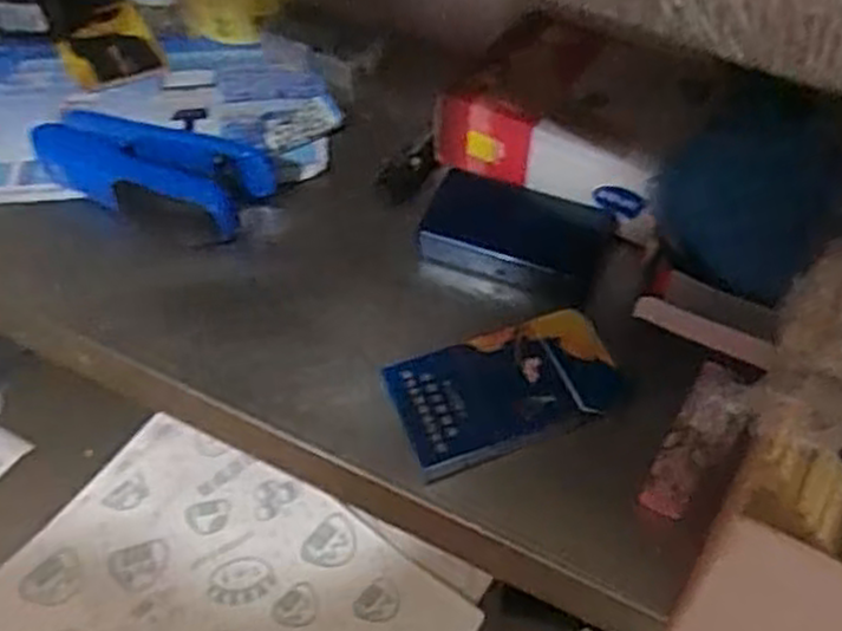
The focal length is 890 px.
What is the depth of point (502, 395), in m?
0.39
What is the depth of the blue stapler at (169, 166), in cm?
46.5
